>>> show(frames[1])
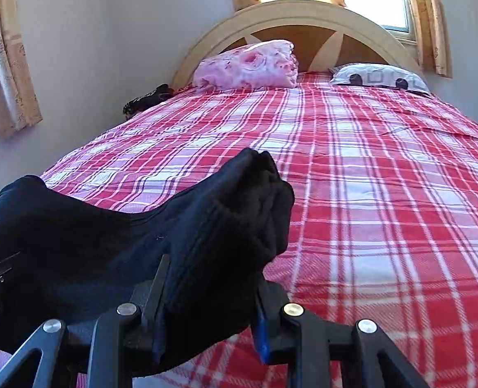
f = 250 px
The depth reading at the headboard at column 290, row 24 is 134.7cm.
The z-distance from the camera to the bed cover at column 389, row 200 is 32.2cm.
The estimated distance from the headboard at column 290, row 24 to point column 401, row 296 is 167.2cm.
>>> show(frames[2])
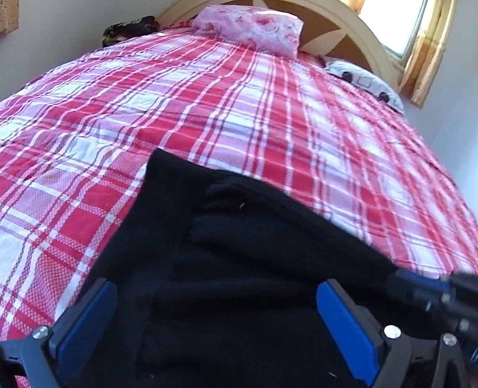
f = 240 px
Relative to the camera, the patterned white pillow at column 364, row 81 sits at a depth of 119.0cm.
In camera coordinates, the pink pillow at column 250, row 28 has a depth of 98.2cm.
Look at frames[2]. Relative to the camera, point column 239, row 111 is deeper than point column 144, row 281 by 25.1cm.
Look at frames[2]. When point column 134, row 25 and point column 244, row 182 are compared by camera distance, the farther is point column 134, row 25.
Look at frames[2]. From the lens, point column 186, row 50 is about 70.2cm away.
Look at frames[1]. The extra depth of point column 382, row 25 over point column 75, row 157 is 61.6cm.
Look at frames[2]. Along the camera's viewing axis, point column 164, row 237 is 18.8cm out.
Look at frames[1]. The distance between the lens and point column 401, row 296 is 17.8cm.
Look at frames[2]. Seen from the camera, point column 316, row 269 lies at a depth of 18.2cm.
